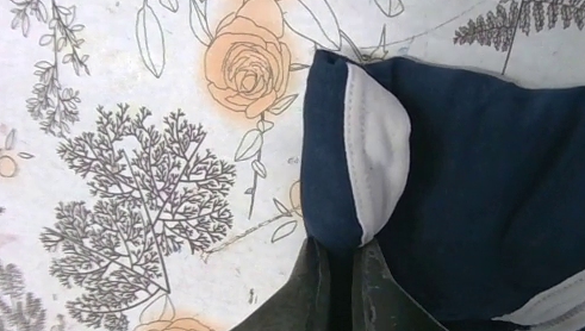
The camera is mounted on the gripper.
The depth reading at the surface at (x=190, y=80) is 15.9cm.
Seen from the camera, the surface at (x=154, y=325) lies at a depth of 18.2cm.
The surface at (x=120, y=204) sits 17.4cm from the camera.
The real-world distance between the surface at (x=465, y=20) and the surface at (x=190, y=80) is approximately 8.2cm.
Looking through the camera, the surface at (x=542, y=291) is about 13.8cm away.
